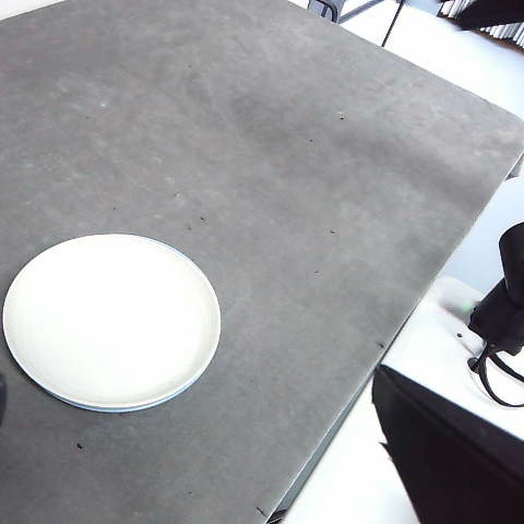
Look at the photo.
[request] Please report the distance between the fingertips and the blue plate at (97, 407).
[A] 556 mm
[B] 335 mm
[C] 202 mm
[reply] B
[request] Tell me the sideways offset of the white plate at (112, 321) relative to the end effector.
[A] left: 80 mm
[B] right: 80 mm
[reply] A
[request] How far is it, along the gripper's heading, from the fingertips to the white plate at (112, 321)?
[A] 477 mm
[B] 239 mm
[C] 338 mm
[D] 674 mm
[reply] C
